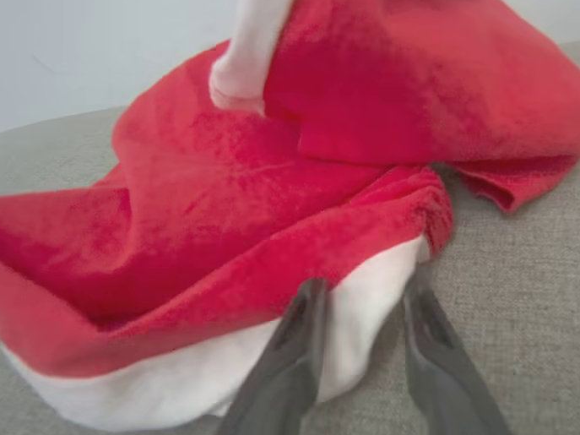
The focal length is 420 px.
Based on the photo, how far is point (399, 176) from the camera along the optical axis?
13.4 centimetres

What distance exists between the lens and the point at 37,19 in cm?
64.2

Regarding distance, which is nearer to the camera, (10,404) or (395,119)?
(395,119)

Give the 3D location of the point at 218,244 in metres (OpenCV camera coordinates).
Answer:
(-0.021, 0.008, 0.130)

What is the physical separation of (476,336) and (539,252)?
3.5 centimetres

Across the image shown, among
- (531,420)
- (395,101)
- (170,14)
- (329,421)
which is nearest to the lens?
(531,420)

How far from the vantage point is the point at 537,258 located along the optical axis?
109 millimetres

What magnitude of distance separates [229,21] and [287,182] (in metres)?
0.444

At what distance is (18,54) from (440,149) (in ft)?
2.419

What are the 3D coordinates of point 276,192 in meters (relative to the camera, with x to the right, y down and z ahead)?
(-0.004, -0.008, 0.135)

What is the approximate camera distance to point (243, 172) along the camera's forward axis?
140mm

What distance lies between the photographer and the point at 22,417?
14.0 centimetres

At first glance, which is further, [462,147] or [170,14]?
[170,14]

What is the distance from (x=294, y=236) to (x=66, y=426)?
0.089m

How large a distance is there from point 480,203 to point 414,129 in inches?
1.50

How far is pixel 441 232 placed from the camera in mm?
125

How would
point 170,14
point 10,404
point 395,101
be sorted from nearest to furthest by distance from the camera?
point 395,101, point 10,404, point 170,14

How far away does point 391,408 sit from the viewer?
0.305 feet

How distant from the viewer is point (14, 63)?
2.334 ft

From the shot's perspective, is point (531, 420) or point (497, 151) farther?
point (497, 151)

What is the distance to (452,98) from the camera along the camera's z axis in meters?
0.114

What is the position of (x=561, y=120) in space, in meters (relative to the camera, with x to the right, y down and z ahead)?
(0.083, -0.031, 0.118)

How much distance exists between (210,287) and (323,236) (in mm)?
33
